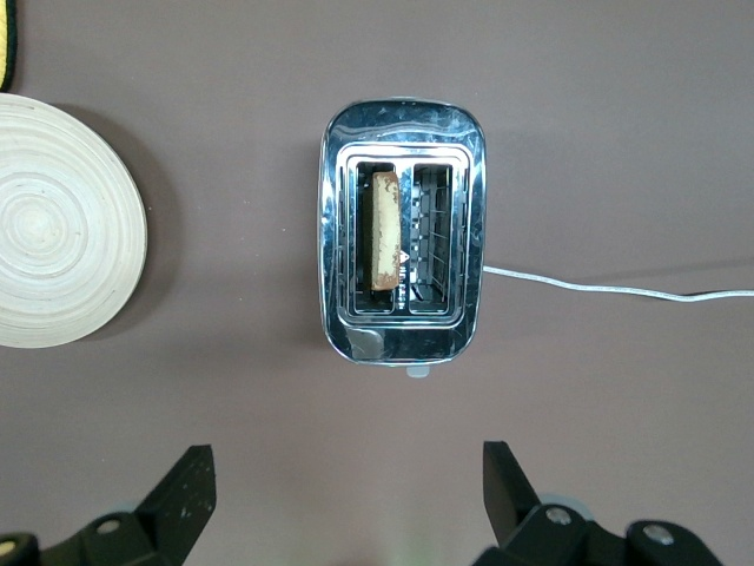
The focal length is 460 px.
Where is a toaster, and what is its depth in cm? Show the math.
Location: (399, 230)
Opposite edges: (401, 98), (401, 364)
Size in the image = 364 - 98 = 266 px
Real size ≈ 24.4 cm
Depth = focal length * real size / size in the image = 460 * 24.4 / 266 = 42.2 cm
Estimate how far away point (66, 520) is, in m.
0.650
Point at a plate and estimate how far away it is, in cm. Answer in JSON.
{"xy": [65, 223], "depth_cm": 57.1}
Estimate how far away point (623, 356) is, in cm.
63.9
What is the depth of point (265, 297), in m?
0.609
